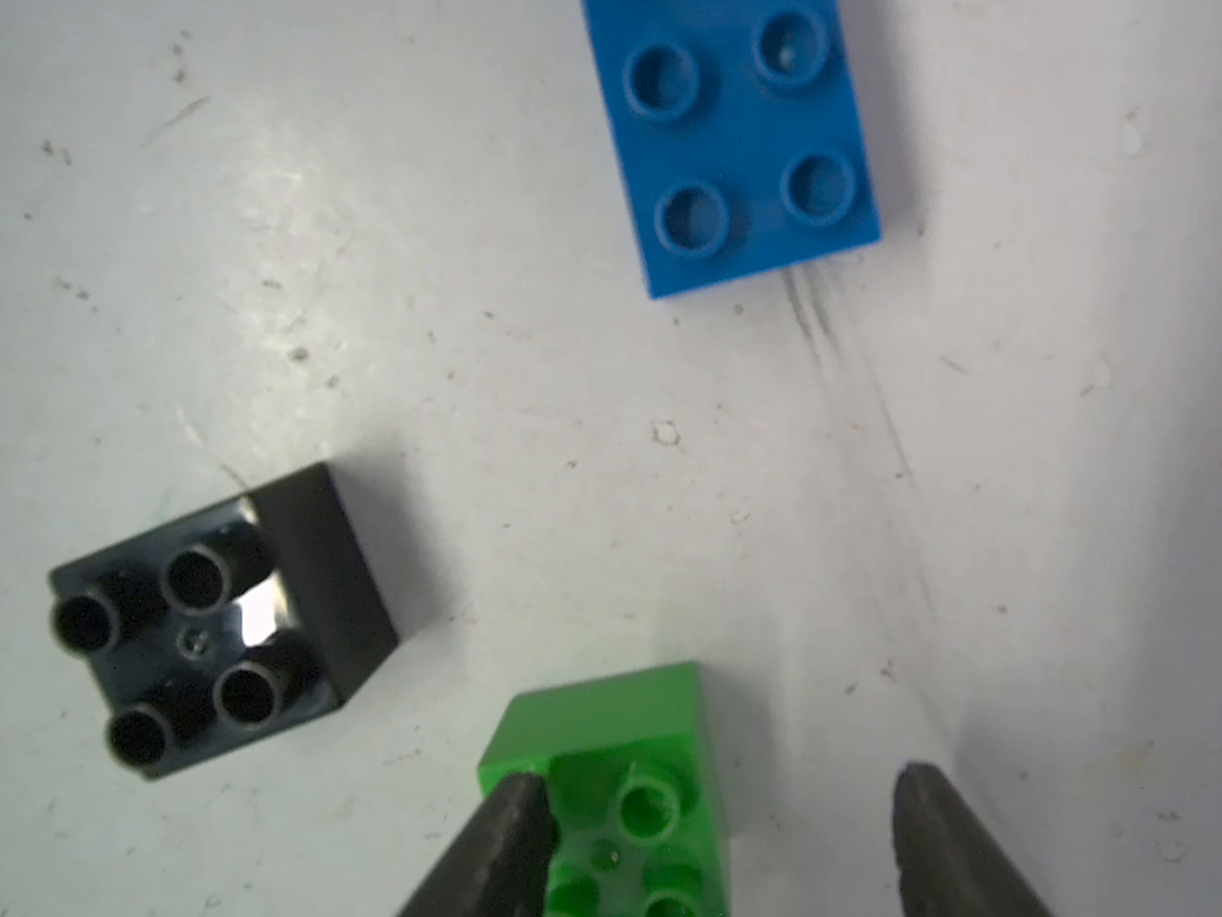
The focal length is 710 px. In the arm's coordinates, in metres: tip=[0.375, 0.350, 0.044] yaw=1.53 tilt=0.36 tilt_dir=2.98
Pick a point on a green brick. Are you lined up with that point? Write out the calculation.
Green brick: pixel (613, 727)
Where the gripper would land: (716, 785)
Gap right in the image ≈ -0.015 m
Gap up in the image ≈ 0.005 m
Image right, in the arm's axes = (cos(yaw), sin(yaw)) = (cos(1.53), sin(1.53)) = (0.041, 0.999)
Image up, in the arm's axes = (-sin(yaw), cos(yaw)) = (-0.999, 0.041)
Move = gap right · image right + gap up · image up = -0.015 · (0.041, 0.999) + 0.005 · (-0.999, 0.041) = (-0.006, -0.015) m
Target = tip + move = (0.375, 0.350) + (-0.006, -0.015) = (0.369, 0.335) m
Distance to move = √((-0.006)² + (-0.015)²) = 0.016 m
Lined up (within 0.02 m)? 0.016 < 0.02, so yes
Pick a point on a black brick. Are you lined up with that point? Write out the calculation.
Black brick: pixel (217, 622)
Where the gripper would land: (716, 785)
Gap right in the image ≈ -0.070 m
Gap up in the image ≈ 0.021 m
Image right, in the arm's axes = (cos(yaw), sin(yaw)) = (cos(1.53), sin(1.53)) = (0.041, 0.999)
Image up, in the arm's axes = (-sin(yaw), cos(yaw)) = (-0.999, 0.041)
Move = gap right · image right + gap up · image up = -0.070 · (0.041, 0.999) + 0.021 · (-0.999, 0.041) = (-0.024, -0.069) m
Target = tip + move = (0.375, 0.350) + (-0.024, -0.069) = (0.351, 0.281) m
Distance to move = √((-0.024)² + (-0.069)²) = 0.073 m
Lined up (within 0.02 m)? 0.073 ≥ 0.02, so no
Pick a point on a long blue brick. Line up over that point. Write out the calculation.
Long blue brick: pixel (723, 37)
Where the gripper would land: (716, 785)
Gap right in the image ≈ -0.001 m
Gap up in the image ≈ 0.094 m
Image right, in the arm's axes = (cos(yaw), sin(yaw)) = (cos(1.53), sin(1.53)) = (0.041, 0.999)
Image up, in the arm's axes = (-sin(yaw), cos(yaw)) = (-0.999, 0.041)
Move = gap right · image right + gap up · image up = -0.001 · (0.041, 0.999) + 0.094 · (-0.999, 0.041) = (-0.094, 0.003) m
Target = tip + move = (0.375, 0.350) + (-0.094, 0.003) = (0.281, 0.353) m
Distance to move = √((-0.094)² + 0.003²) = 0.094 m
Lined up before moving (within 0.02 m)? 0.094 ≥ 0.02, so no
